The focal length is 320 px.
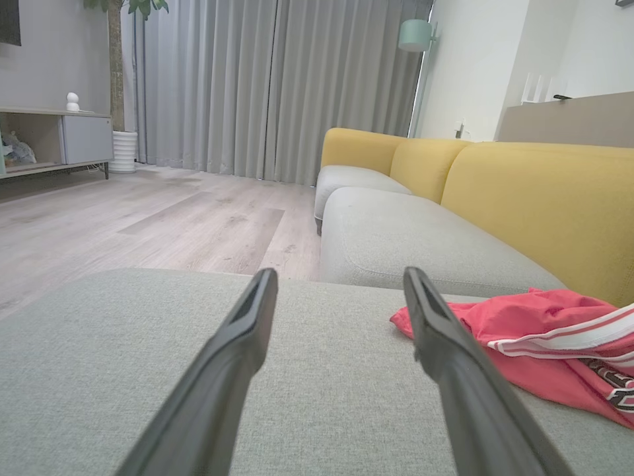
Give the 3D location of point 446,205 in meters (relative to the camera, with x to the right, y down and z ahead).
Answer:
(0.669, -0.169, 1.633)

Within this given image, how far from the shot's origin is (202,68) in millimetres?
3492

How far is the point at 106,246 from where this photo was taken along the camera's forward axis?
4.794 ft

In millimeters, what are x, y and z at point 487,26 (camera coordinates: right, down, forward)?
(1127, -1399, 2080)

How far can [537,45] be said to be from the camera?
66.34 inches

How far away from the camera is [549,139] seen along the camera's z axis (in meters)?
1.387

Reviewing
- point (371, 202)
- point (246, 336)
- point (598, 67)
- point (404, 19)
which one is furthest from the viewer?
point (404, 19)

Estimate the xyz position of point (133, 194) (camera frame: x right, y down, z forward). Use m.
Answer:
(-1.299, -0.305, 2.368)

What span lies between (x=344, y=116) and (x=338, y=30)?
2.769ft

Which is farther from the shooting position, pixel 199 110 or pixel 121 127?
pixel 199 110

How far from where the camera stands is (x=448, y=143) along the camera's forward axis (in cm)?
180.7

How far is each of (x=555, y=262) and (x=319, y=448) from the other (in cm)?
88.9

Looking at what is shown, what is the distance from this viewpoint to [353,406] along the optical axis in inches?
10.07

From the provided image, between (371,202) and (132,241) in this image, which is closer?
(371,202)

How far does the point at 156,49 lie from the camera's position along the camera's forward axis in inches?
135.22

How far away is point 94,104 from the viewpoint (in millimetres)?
2944

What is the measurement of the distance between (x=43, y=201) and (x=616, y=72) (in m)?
3.040

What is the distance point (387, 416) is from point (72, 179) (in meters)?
3.069

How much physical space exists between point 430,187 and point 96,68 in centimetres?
302.9

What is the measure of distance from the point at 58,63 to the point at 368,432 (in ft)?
10.986

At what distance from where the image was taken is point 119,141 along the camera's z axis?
9.584ft

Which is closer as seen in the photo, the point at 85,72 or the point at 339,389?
the point at 339,389

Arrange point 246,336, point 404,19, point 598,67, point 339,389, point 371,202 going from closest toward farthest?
point 246,336
point 339,389
point 371,202
point 598,67
point 404,19
